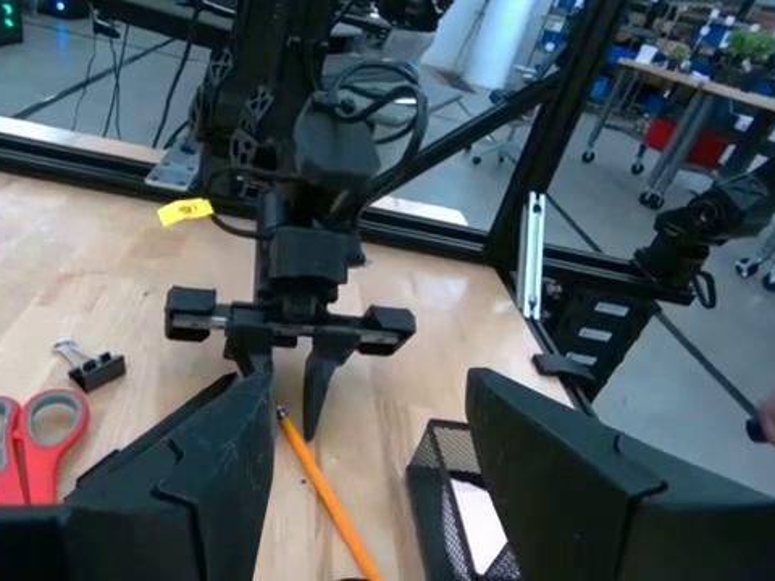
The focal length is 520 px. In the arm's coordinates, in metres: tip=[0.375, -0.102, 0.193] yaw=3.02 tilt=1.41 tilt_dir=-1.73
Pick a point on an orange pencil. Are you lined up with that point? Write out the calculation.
Orange pencil: at (317, 476)
Spot straight below the gripper: below the picture
Gap right in the picture: about 0.033 m
Gap up in the picture: about 0.143 m
Picture right, in the arm's axes = (cos(yaw), sin(yaw)) = (cos(3.02), sin(3.02)) = (-0.993, 0.121)
Picture up, in the arm's axes = (-sin(yaw), cos(yaw)) = (-0.121, -0.993)
Move = gap right * picture right + gap up * picture up = 0.033 * (-0.993, 0.121) + 0.143 * (-0.121, -0.993) = (-0.050, -0.138) m
Target = tip + move = (0.375, -0.102) + (-0.050, -0.138) = (0.325, -0.240) m
Distance to move = sqrt((-0.050)^2 + (-0.138)^2) = 0.147 m
Lined up (within 0.02 m)? 0.147 >= 0.02, so no
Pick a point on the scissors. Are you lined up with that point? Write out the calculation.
Scissors: at (18, 481)
Spot straight below the gripper: below the picture
Gap right in the picture: about -0.129 m
Gap up in the picture: about 0.101 m
Picture right, in the arm's axes = (cos(yaw), sin(yaw)) = (cos(3.02), sin(3.02)) = (-0.993, 0.121)
Picture up, in the arm's axes = (-sin(yaw), cos(yaw)) = (-0.121, -0.993)
Move = gap right * picture right + gap up * picture up = -0.129 * (-0.993, 0.121) + 0.101 * (-0.121, -0.993) = (0.116, -0.116) m
Target = tip + move = (0.375, -0.102) + (0.116, -0.116) = (0.491, -0.218) m
Distance to move = sqrt(0.116^2 + (-0.116)^2) = 0.164 m
Lined up (within 0.02 m)? 0.164 >= 0.02, so no
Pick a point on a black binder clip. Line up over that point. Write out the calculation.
Black binder clip: at (97, 370)
Spot straight below the gripper: below the picture
Gap right in the picture: about -0.122 m
Gap up in the picture: about 0.195 m
Picture right, in the arm's axes = (cos(yaw), sin(yaw)) = (cos(3.02), sin(3.02)) = (-0.993, 0.121)
Picture up, in the arm's axes = (-sin(yaw), cos(yaw)) = (-0.121, -0.993)
Move = gap right * picture right + gap up * picture up = -0.122 * (-0.993, 0.121) + 0.195 * (-0.121, -0.993) = (0.098, -0.208) m
Target = tip + move = (0.375, -0.102) + (0.098, -0.208) = (0.473, -0.310) m
Distance to move = sqrt(0.098^2 + (-0.208)^2) = 0.230 m
Lined up before the move (within 0.02 m)? 0.230 >= 0.02, so no
